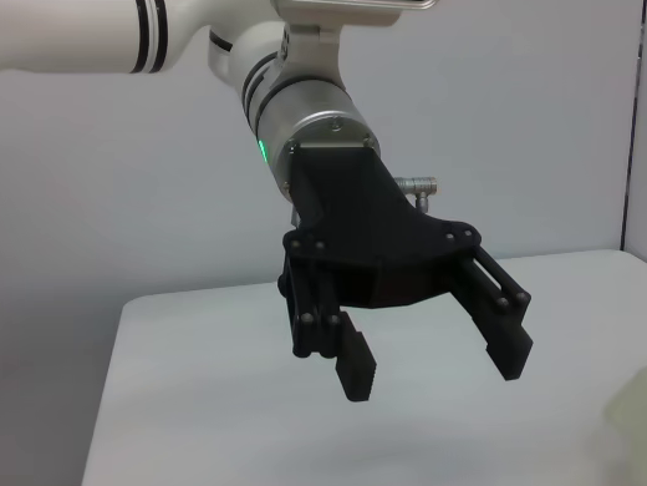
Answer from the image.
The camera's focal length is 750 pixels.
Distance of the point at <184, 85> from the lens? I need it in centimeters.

78.8 centimeters

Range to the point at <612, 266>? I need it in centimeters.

85.9 centimeters

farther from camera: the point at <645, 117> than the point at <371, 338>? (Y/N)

Y

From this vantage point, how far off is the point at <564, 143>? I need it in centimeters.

86.2 centimeters

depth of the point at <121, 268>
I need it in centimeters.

84.1 centimeters

